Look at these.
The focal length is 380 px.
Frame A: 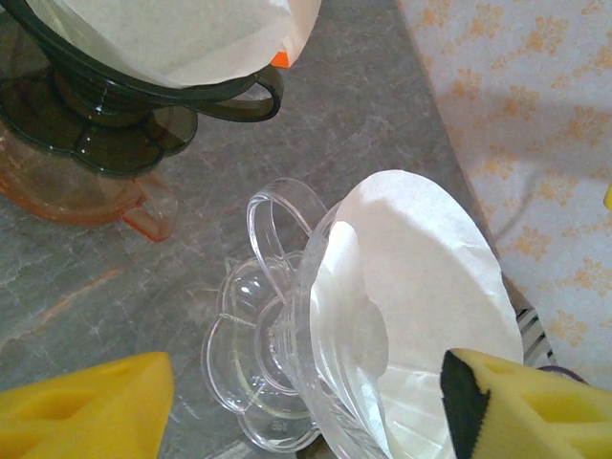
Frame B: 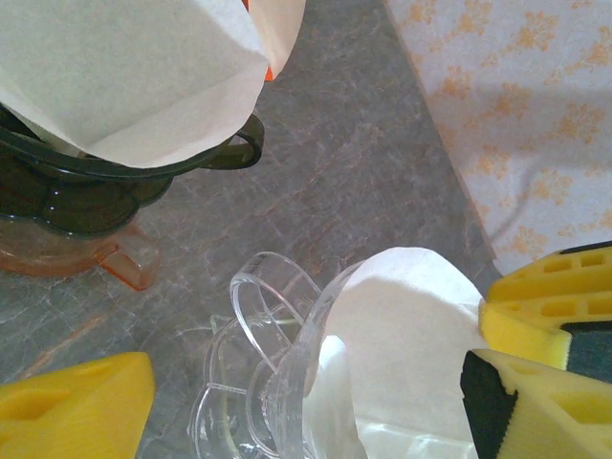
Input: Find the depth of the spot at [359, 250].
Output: approximately 40.6 cm
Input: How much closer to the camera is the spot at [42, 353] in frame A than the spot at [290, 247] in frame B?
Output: 13.3 cm
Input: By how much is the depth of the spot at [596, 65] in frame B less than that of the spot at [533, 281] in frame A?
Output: 12.8 cm
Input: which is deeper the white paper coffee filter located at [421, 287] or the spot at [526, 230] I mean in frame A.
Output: the spot at [526, 230]
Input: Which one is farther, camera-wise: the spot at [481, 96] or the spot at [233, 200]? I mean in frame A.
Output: the spot at [481, 96]
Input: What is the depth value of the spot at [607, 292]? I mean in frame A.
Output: approximately 54.1 cm
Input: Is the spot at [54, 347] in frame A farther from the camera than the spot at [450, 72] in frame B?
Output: no
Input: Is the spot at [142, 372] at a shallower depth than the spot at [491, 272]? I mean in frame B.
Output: yes
